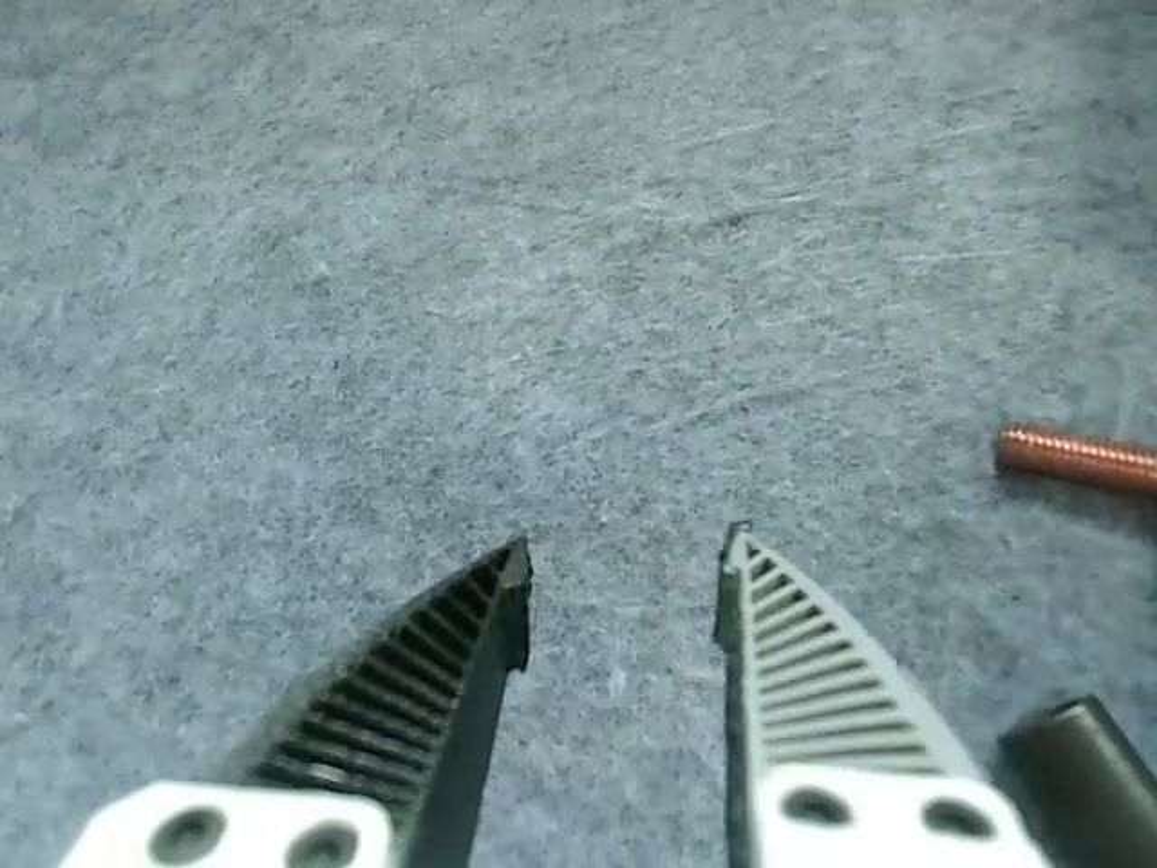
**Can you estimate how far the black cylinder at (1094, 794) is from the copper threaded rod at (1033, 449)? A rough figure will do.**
Approximately 0.06 m

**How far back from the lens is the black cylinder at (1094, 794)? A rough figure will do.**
Approximately 0.13 m

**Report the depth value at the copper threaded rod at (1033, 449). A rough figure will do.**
Approximately 0.16 m

